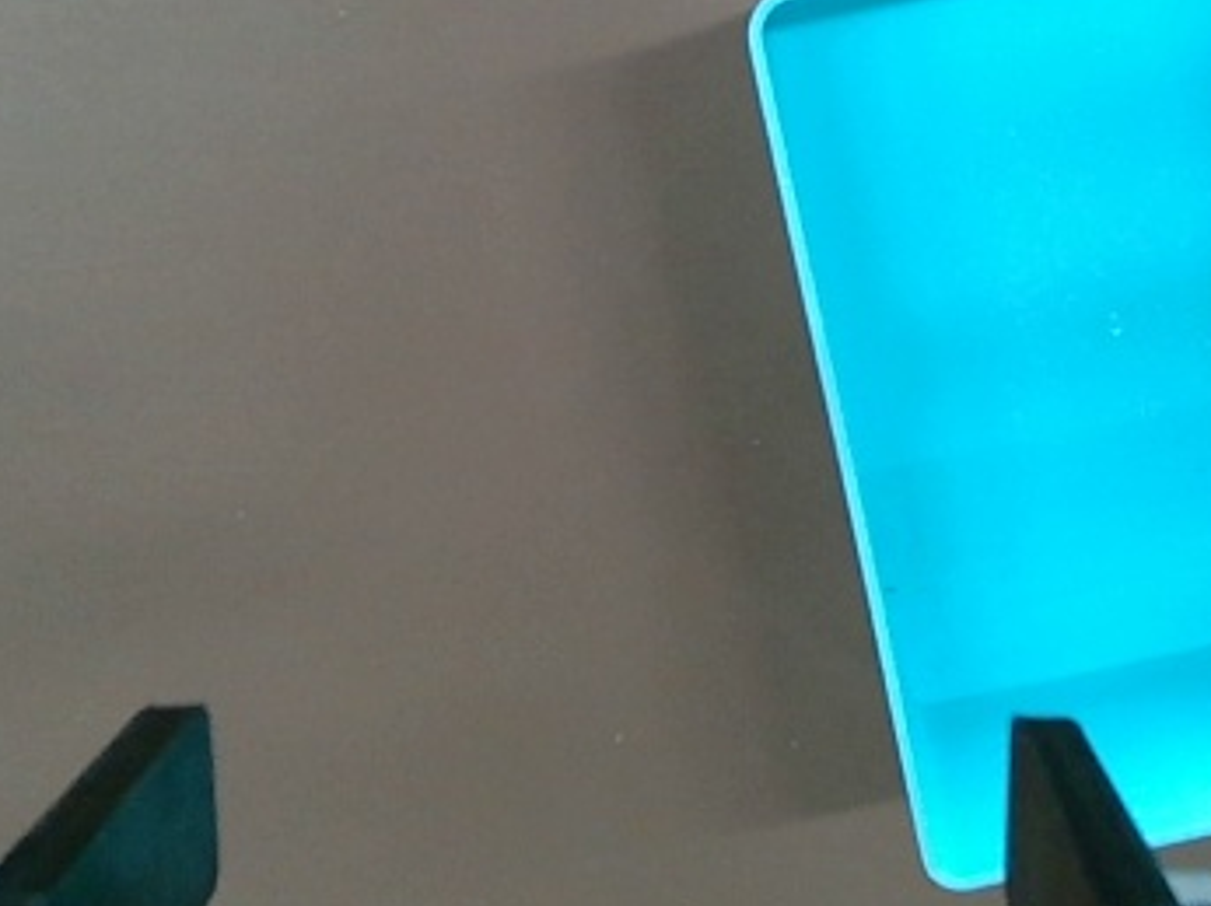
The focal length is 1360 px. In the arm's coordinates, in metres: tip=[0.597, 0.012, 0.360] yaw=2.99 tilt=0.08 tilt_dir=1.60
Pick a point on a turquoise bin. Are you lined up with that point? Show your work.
Turquoise bin: at (1174, 194)
Spot straight below the gripper: (660, 226)
Error right in the image ≈ 0.199 m
Error up in the image ≈ 0.009 m
Image right, in the arm's axes = (cos(yaw), sin(yaw)) = (cos(2.99), sin(2.99)) = (-0.989, 0.151)
Image up, in the arm's axes = (-sin(yaw), cos(yaw)) = (-0.151, -0.989)
Move = error right × image right + error up × image up = 0.199 × (-0.989, 0.151) + 0.009 × (-0.151, -0.989) = (-0.198, 0.021) m
New position = tip + move = (0.597, 0.012) + (-0.198, 0.021) = (0.399, 0.033) m
Length of the move = √((-0.198)² + 0.021²) = 0.199 m
Lined up (within 0.02 m)? 0.199 ≥ 0.02, so no
